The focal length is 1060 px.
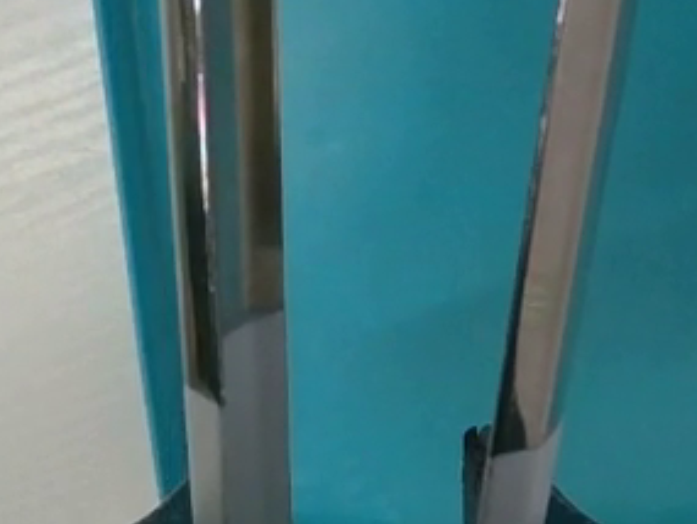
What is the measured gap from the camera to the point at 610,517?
21.4cm

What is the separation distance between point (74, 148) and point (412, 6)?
63 millimetres

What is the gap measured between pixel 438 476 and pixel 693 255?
0.067 meters

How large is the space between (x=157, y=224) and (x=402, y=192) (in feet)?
0.142

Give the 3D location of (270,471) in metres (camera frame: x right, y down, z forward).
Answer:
(-0.006, 0.017, 0.084)

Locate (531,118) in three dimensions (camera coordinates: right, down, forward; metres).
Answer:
(0.030, -0.023, 0.176)

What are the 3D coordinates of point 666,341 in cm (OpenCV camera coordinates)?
(5.9, 1.5, 19.4)

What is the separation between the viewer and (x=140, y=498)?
0.221 m

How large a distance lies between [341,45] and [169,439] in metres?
0.086

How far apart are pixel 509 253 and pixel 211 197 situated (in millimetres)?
120

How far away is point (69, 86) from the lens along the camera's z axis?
0.592 ft

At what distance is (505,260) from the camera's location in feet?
0.618

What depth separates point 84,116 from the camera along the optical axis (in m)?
0.183

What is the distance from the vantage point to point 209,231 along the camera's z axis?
0.075 metres

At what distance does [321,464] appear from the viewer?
0.211 meters

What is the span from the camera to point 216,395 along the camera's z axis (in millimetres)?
78

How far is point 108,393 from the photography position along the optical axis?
0.686 ft

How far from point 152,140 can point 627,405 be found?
0.101 metres
